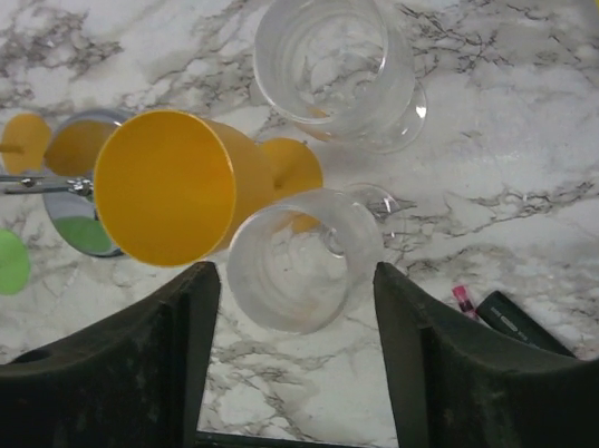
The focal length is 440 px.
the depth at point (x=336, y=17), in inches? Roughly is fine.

~7 in

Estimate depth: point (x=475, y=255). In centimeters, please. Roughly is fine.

~33 cm

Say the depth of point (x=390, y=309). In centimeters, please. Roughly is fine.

~11 cm

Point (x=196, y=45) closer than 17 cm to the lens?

nope

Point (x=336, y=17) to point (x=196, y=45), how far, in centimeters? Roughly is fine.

~25 cm

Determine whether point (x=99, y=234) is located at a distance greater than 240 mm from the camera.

yep

